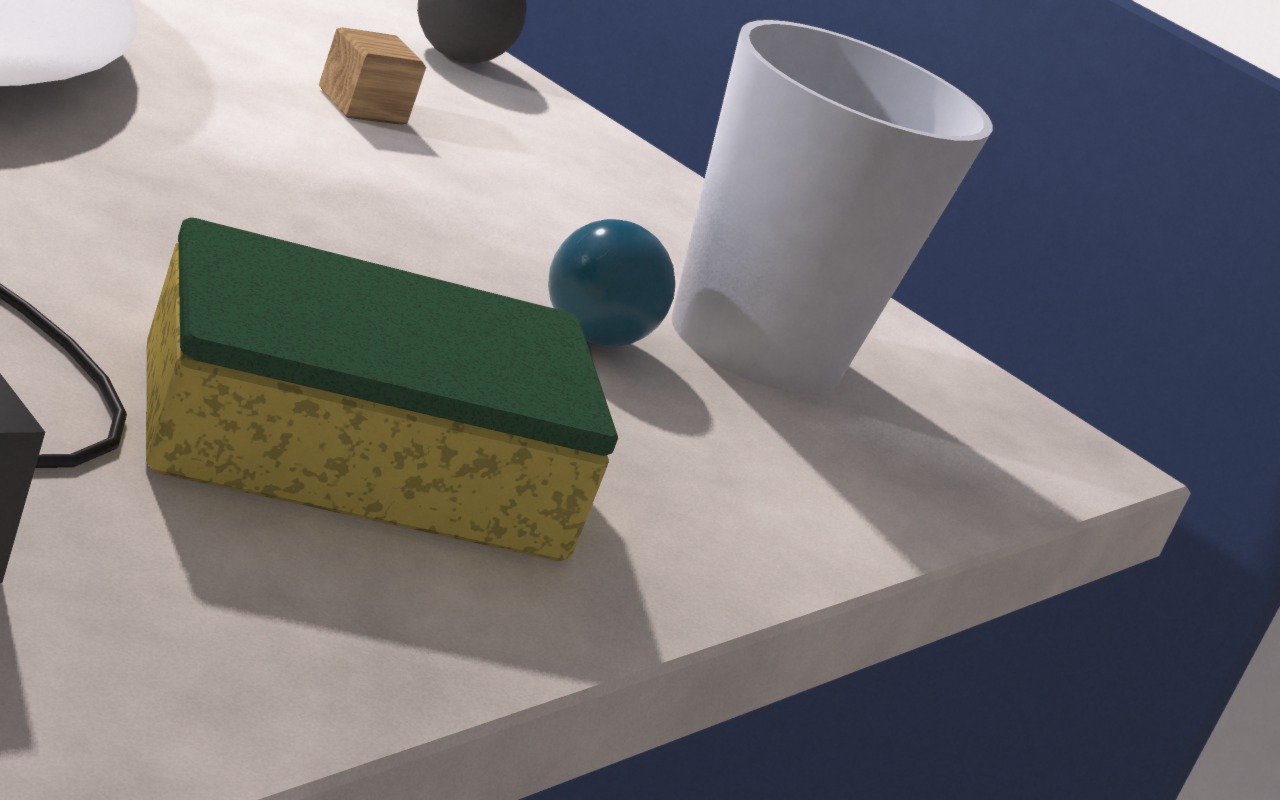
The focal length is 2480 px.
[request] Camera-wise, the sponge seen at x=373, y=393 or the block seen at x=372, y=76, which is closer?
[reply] sponge
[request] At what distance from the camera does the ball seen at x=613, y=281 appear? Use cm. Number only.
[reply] 75.4
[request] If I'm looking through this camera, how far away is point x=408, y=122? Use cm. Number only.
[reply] 89.8
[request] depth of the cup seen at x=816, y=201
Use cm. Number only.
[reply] 76.2
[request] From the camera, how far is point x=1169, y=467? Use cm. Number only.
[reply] 97.4
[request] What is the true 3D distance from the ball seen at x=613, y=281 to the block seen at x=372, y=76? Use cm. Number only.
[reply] 16.7
